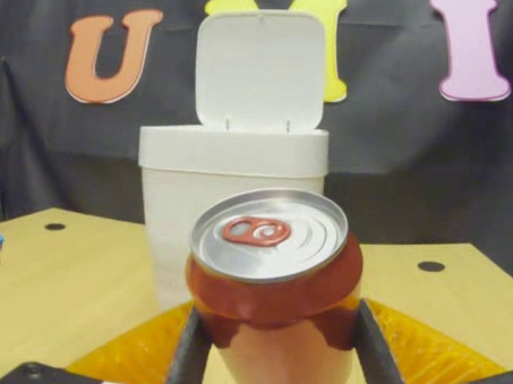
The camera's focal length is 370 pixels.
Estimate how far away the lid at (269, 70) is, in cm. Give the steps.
Actual size ≈ 18.7 cm
Edges: (196, 68), (324, 72)
Size in pixels = sqrt((324 - 196)^2 + (72 - 68)^2) = 128 px
Depth = focal length * actual size / size in pixels = 370 * 18.7 / 128 = 54.1 cm
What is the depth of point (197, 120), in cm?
83.1
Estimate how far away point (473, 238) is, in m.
0.721
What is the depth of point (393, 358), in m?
0.091
